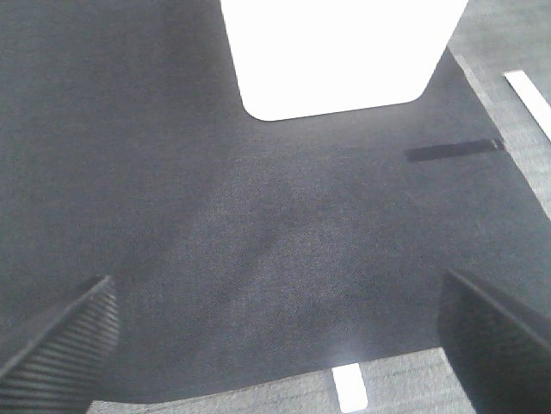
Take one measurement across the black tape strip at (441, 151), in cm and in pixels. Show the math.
Real size ~ 10.8 cm
Edge pixels: (407, 156), (503, 143)
Size in pixels = sqrt((503 - 407)**2 + (156 - 143)**2) = 97 px
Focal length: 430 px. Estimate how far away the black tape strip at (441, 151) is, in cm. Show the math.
Distance = focal length * real size / size in pixels = 430 * 10.8 / 97 = 47.9 cm
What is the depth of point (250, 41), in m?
0.38
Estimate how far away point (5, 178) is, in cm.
45.5
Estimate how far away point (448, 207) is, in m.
0.43
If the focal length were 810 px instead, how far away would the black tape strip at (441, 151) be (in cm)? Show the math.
Distance = focal length * real size / size in pixels = 810 * 10.8 / 97 = 90.2 cm
